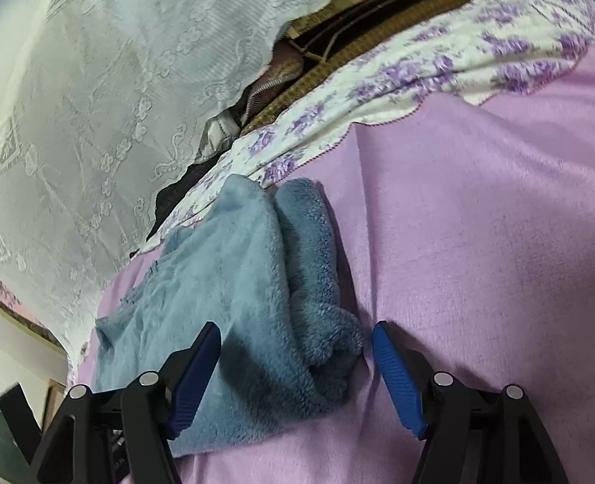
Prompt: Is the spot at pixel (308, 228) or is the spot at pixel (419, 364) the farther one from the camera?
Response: The spot at pixel (308, 228)

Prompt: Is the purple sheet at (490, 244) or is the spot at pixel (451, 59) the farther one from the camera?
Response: The spot at pixel (451, 59)

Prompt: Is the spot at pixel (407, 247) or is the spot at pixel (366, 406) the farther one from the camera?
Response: The spot at pixel (407, 247)

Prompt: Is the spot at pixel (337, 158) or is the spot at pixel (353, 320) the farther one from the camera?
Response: The spot at pixel (337, 158)

